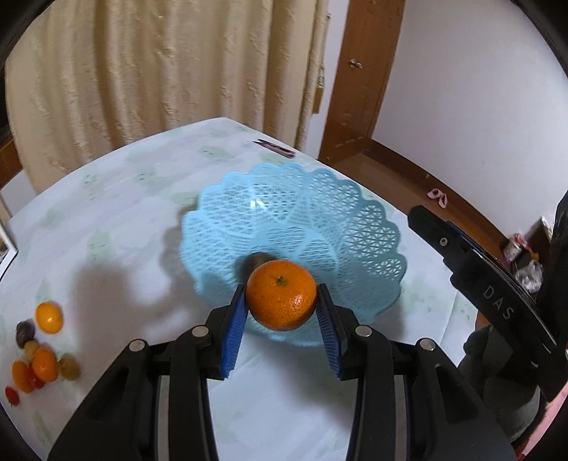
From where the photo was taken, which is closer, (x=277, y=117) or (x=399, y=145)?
(x=277, y=117)

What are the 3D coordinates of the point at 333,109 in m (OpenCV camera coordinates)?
(0.368, -0.893, 1.348)

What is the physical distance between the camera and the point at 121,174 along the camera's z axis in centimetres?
31.7

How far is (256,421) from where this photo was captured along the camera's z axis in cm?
12.5

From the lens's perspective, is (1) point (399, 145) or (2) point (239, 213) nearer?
(2) point (239, 213)

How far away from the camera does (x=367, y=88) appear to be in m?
1.480

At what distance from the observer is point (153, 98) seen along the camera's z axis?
49.2cm

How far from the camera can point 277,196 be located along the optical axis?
27.4cm

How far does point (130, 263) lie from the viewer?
8.20 inches

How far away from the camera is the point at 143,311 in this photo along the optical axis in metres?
0.175

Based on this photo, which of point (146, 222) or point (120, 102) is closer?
point (146, 222)

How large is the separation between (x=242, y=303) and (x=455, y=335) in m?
0.263

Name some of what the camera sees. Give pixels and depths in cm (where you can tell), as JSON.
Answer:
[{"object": "dark brown fruit", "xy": [252, 263]}, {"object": "light blue lattice basket", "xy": [319, 216], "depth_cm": 27.4}, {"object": "orange mandarin", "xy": [281, 294], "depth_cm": 10.1}]

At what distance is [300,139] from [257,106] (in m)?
0.314

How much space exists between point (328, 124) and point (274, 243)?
1478 mm

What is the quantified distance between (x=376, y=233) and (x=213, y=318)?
0.203 meters

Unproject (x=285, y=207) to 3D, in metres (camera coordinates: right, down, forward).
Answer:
(0.005, -0.033, 0.276)

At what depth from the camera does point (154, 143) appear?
1.279 ft
